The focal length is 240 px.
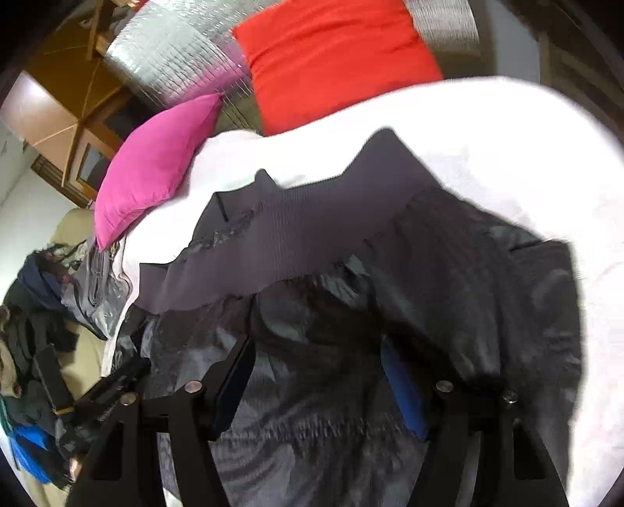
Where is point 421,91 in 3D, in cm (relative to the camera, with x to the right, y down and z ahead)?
(16.9, -29.1, 27.3)

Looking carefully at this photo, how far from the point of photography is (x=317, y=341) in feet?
0.438

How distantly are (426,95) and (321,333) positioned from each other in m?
0.374

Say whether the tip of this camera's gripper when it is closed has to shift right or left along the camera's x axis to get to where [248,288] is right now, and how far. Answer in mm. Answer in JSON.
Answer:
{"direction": "left", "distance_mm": 55}

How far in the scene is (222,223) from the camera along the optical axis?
0.298 m

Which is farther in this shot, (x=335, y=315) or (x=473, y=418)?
(x=335, y=315)

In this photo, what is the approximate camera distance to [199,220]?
32.3 centimetres

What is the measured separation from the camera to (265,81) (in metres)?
0.389

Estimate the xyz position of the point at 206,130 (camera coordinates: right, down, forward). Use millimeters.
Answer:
(-249, -319, 423)

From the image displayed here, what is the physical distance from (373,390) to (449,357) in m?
0.041

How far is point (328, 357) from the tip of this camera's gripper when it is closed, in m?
0.012

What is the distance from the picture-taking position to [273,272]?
0.585ft

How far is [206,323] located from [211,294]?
3.4 cm

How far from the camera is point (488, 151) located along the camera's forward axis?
6.97 inches

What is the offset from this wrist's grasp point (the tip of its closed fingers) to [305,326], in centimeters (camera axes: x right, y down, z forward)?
(-0.8, -0.4, 1.1)

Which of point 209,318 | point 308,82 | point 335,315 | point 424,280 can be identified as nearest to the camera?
point 424,280

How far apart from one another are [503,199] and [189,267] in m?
0.320

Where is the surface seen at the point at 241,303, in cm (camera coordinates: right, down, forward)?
(-5.7, 2.4, 17.5)

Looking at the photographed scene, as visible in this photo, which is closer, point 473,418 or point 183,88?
point 473,418

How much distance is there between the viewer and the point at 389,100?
293 mm

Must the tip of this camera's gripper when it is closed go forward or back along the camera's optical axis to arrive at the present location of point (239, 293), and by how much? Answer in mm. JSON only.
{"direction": "forward", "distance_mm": 57}

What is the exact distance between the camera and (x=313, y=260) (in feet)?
0.552

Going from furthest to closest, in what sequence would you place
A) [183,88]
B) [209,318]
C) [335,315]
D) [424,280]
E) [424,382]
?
[183,88] → [209,318] → [335,315] → [424,280] → [424,382]

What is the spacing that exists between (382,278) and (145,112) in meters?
0.944

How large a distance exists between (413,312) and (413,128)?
0.248m

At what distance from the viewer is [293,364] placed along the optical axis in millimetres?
130

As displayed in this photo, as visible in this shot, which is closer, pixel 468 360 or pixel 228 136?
pixel 468 360
